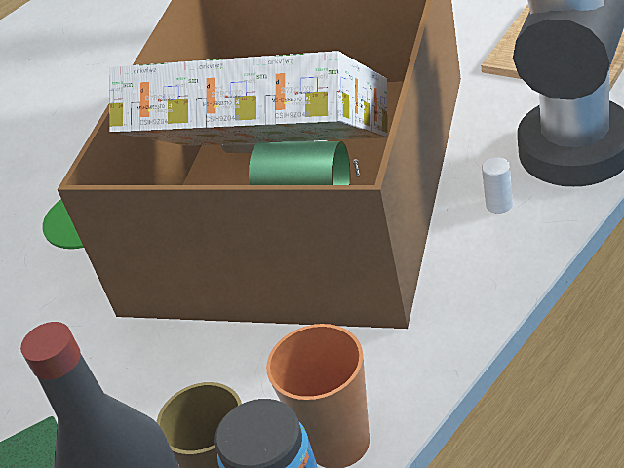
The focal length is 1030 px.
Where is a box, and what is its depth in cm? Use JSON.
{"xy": [250, 99], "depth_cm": 90.0}
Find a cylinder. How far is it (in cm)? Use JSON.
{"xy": [497, 185], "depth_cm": 102.3}
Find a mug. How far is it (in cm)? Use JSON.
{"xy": [299, 164], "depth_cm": 103.2}
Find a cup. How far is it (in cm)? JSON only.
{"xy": [320, 372], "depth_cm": 86.2}
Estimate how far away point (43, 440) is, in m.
0.91
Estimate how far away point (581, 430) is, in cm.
155.8
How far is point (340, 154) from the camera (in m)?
1.08
